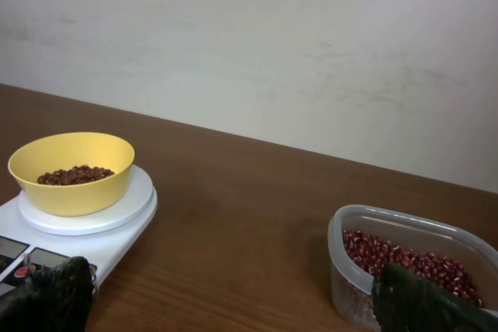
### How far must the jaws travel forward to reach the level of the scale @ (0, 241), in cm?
15.5 centimeters

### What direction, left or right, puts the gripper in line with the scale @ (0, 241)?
left

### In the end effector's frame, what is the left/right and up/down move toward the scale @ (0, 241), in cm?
22.9 centimeters to the left and 11.3 centimeters down

